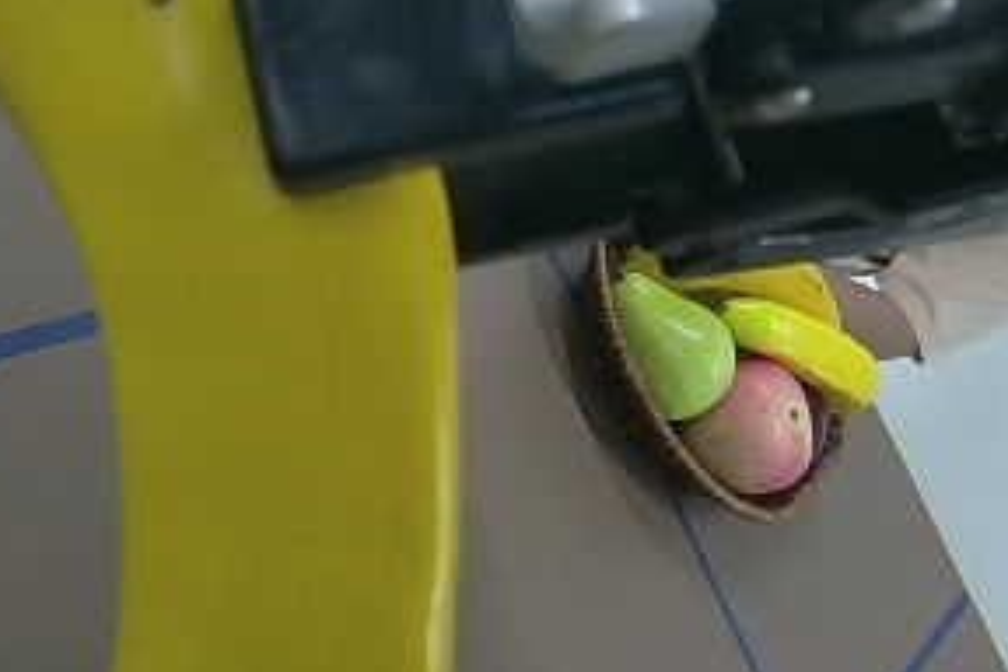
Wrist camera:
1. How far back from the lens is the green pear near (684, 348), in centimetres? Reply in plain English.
The range from the camera to the green pear near (684, 348) is 94.9 cm.
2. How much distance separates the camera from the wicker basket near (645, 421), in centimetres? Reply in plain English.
In this image, the depth of the wicker basket near (645, 421) is roughly 96.5 cm.
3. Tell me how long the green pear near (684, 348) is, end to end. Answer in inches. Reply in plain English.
The longest visible dimension of the green pear near (684, 348) is 3.2 in.
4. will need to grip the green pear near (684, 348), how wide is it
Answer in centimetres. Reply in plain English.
The true width of the green pear near (684, 348) is 5.5 cm.
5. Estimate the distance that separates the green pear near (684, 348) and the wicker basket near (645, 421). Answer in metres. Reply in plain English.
A string stretched from the green pear near (684, 348) to the wicker basket near (645, 421) would measure 0.051 m.
